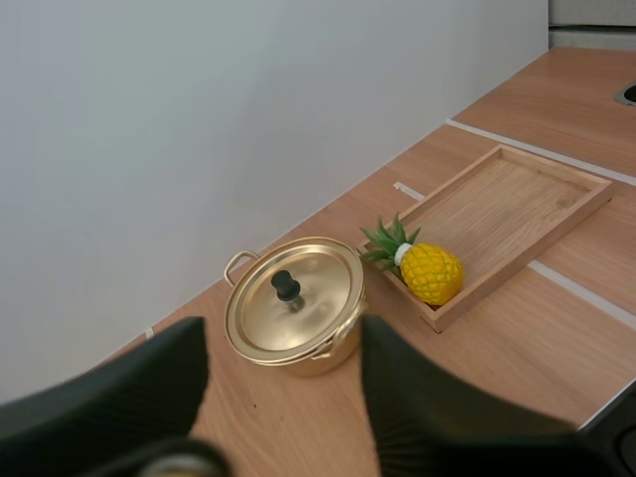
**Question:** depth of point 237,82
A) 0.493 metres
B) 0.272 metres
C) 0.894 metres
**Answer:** A

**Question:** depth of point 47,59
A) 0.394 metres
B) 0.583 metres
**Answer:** A

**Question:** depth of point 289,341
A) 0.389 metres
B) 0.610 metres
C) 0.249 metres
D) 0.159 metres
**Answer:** A

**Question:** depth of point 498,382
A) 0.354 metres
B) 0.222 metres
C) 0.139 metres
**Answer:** A

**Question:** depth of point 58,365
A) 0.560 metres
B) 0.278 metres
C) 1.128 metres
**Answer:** A

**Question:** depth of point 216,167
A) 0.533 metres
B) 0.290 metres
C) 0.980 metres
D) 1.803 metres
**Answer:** A

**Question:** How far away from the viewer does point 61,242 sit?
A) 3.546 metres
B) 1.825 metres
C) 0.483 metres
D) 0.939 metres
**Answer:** C

